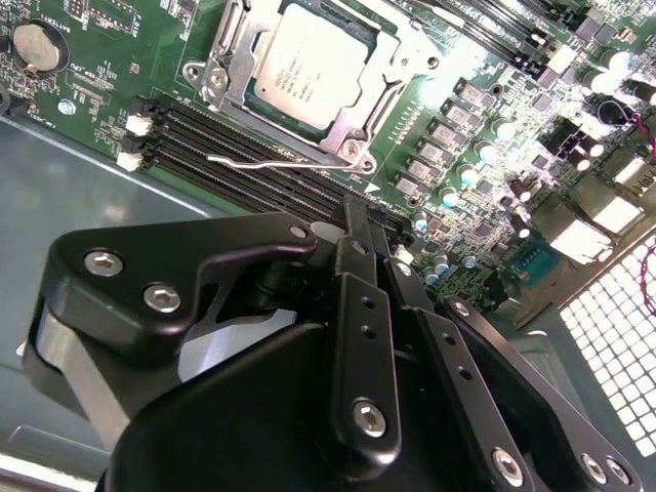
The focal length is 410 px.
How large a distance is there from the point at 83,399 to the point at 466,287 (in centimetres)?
21.8

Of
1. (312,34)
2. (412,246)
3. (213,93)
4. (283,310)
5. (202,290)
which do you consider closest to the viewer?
(202,290)

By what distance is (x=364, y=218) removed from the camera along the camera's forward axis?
0.143 meters

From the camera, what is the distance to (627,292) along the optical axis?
175 mm

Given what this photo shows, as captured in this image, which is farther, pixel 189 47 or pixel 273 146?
pixel 273 146

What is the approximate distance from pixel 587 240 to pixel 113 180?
0.234 meters

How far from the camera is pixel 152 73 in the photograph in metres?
0.189

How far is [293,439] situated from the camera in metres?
0.063

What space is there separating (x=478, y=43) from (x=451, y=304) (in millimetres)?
120

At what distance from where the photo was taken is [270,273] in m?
0.105

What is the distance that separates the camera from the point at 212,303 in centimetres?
9.2

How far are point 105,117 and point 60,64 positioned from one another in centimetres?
2.8

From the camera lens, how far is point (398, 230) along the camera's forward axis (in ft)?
0.714

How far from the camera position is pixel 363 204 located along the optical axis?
15.3 cm

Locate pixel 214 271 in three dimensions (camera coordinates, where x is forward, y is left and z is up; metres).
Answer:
(0.087, 0.024, -0.006)

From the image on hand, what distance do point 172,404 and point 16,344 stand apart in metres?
0.100

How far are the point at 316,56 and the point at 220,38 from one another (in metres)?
0.042

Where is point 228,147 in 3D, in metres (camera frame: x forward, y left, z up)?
(0.207, 0.050, 0.049)

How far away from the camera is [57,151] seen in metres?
0.203

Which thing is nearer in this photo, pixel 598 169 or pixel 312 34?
pixel 312 34

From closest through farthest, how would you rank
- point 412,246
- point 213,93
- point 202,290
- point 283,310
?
point 202,290, point 283,310, point 213,93, point 412,246

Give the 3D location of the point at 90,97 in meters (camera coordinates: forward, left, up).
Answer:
(0.198, 0.116, 0.072)

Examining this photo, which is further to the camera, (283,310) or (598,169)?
(598,169)
